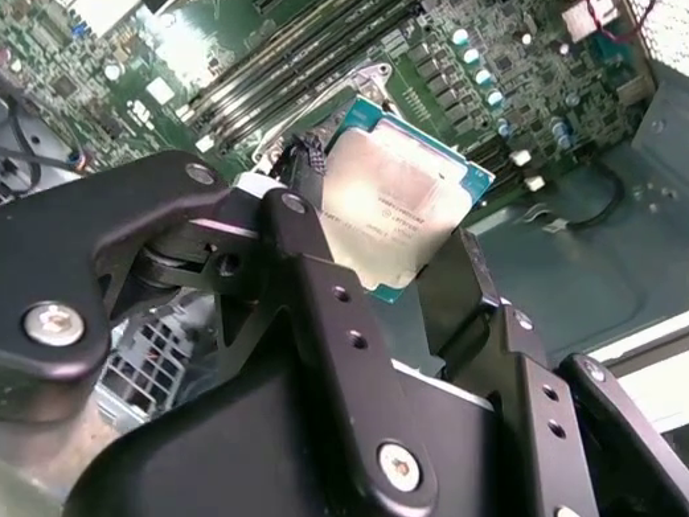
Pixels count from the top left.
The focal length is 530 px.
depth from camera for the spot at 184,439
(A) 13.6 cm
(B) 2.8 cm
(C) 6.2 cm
(C)
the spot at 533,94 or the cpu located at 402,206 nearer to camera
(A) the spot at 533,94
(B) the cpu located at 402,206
(B)
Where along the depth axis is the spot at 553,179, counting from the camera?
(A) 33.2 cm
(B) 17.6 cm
(A)
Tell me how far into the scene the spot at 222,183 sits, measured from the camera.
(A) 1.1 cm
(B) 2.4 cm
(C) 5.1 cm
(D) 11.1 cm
(D)
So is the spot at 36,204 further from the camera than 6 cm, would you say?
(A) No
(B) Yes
(B)
